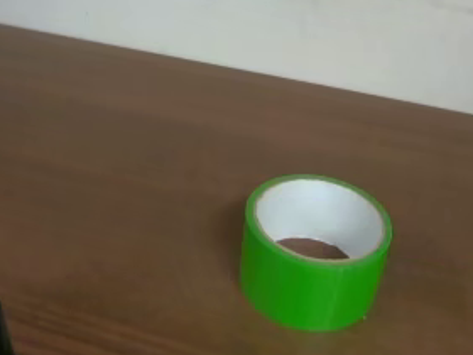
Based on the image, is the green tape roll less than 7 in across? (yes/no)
yes

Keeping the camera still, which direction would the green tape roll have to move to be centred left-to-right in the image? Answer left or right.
left

